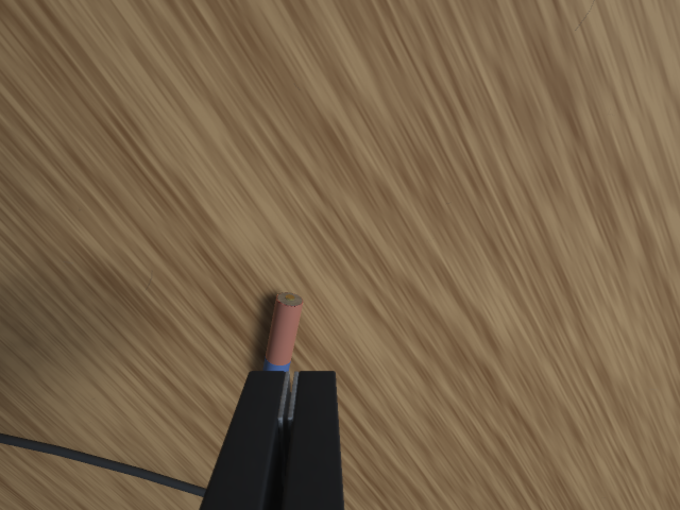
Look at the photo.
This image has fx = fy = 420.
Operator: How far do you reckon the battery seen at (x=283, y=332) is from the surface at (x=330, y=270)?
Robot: Around 4.0 centimeters.
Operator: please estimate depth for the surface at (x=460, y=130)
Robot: Around 19.3 centimeters.
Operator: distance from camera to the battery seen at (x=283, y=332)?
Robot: Around 21.9 centimeters.
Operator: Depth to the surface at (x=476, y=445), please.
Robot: Around 26.7 centimeters.
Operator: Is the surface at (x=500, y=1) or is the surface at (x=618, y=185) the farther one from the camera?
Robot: The surface at (x=618, y=185).
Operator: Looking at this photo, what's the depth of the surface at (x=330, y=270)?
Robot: Around 22.1 centimeters.
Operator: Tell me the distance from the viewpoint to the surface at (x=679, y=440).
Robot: Around 26.3 centimeters.
